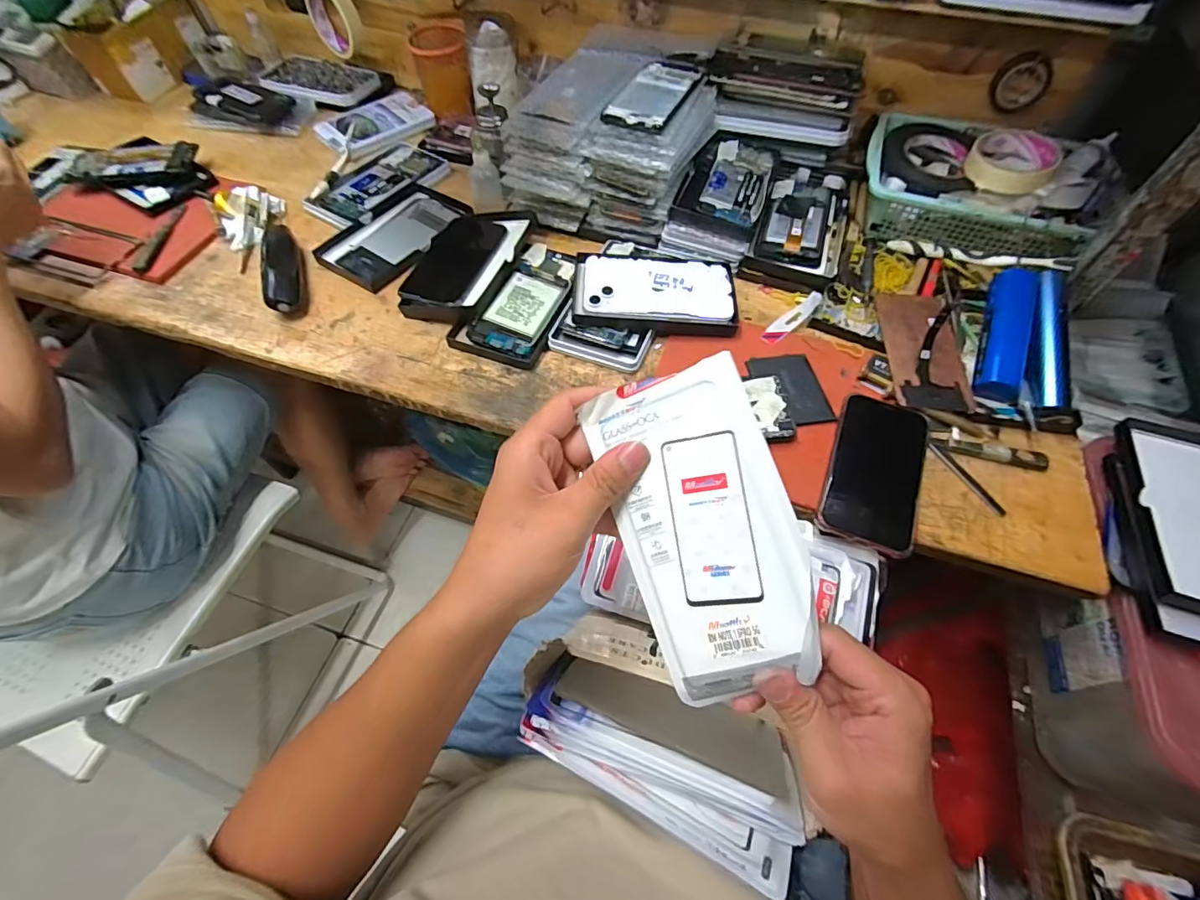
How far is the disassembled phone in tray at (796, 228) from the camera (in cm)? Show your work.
Edges: (812, 170), (786, 286)
Physical size ≈ 14.6 cm
Size in the image = √((812 - 786)² + (286 - 170)²) = 119 px
Focal length ≈ 510 px
Depth = focal length × physical size / size in the image = 510 × 14.6 / 119 = 62.6 cm
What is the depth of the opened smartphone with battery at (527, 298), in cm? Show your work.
Edges: (546, 246), (492, 352)
Physical size ≈ 13.1 cm
Size in the image = √((546 - 492)² + (352 - 246)²) = 119 px
Depth = focal length × physical size / size in the image = 510 × 13.1 / 119 = 56.1 cm
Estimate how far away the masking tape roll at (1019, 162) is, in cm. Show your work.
Edges: (964, 162), (1061, 162)
Physical size ≈ 11.4 cm
Size in the image = 1061 - 964 = 97 px
Depth = focal length × physical size / size in the image = 510 × 11.4 / 97 = 59.9 cm
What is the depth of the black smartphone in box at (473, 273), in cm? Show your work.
Edges: (503, 212), (418, 320)
Physical size ≈ 16.0 cm
Size in the image = √((503 - 418)² + (320 - 212)²) = 137 px
Depth = focal length × physical size / size in the image = 510 × 16.0 / 137 = 59.6 cm
